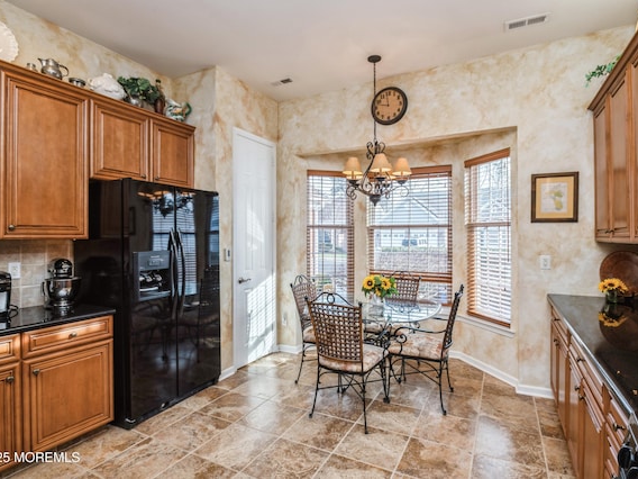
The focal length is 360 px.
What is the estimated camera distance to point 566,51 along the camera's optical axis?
9.94 feet

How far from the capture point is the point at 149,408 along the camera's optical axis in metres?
2.89

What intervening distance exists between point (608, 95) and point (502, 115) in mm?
872

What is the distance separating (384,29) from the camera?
9.67ft

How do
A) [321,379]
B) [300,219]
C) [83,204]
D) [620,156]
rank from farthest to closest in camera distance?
[300,219]
[321,379]
[83,204]
[620,156]

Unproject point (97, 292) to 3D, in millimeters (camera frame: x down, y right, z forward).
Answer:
(420, -1741, 2872)

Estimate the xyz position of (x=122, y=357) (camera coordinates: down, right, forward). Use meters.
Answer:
(0.89, -1.48, 2.75)

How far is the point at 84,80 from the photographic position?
3.19m

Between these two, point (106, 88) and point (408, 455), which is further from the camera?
point (106, 88)

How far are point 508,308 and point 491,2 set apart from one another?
270 cm

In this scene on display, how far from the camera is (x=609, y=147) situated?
8.27ft

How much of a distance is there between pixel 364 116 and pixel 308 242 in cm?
171

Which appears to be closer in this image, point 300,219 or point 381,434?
point 381,434

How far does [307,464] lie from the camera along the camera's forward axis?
90.9 inches

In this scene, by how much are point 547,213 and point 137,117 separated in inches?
146

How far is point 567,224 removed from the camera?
305 cm

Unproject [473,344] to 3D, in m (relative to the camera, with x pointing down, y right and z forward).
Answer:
(1.17, 1.72, 3.94)

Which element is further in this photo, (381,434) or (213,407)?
(213,407)

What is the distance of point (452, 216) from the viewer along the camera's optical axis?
14.0 feet

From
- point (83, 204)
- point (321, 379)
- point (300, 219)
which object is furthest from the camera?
point (300, 219)

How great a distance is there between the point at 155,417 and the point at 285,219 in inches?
97.7

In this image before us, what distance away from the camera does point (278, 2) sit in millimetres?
2637

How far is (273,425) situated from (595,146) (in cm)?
344
